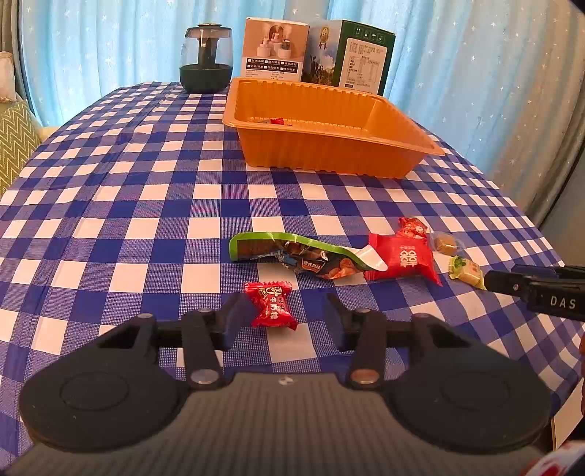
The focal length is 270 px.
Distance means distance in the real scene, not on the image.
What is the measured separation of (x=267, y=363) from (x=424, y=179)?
0.34 meters

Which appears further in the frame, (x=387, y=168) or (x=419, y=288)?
(x=387, y=168)

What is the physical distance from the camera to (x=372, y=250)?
0.19 metres

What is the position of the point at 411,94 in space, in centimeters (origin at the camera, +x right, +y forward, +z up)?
(43.1, 77.3, 47.0)

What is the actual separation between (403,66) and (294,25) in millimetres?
475

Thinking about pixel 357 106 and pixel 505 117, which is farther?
pixel 505 117

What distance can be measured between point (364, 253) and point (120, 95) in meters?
0.67

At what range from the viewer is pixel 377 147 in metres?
0.29

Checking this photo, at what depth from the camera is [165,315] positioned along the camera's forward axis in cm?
16.0

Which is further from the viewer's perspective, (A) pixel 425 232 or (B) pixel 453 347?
(A) pixel 425 232

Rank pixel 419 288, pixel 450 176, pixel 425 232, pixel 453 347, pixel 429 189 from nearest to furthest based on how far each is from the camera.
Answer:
pixel 453 347, pixel 419 288, pixel 425 232, pixel 429 189, pixel 450 176

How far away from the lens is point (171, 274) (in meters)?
0.19

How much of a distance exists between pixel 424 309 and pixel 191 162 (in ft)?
0.94

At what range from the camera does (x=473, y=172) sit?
17.14 inches

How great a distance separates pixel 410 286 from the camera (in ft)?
0.68

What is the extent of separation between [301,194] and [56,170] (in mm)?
324

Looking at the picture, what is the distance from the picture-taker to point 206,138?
35.4 cm

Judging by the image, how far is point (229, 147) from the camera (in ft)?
1.12

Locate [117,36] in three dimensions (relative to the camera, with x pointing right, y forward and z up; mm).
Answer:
(-593, 636, 697)

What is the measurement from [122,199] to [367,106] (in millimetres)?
413

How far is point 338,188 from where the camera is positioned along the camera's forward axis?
302 millimetres

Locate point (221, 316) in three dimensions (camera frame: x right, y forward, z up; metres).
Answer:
(-0.023, 0.094, -0.030)

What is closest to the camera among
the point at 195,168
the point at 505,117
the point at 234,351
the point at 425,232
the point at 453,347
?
the point at 453,347
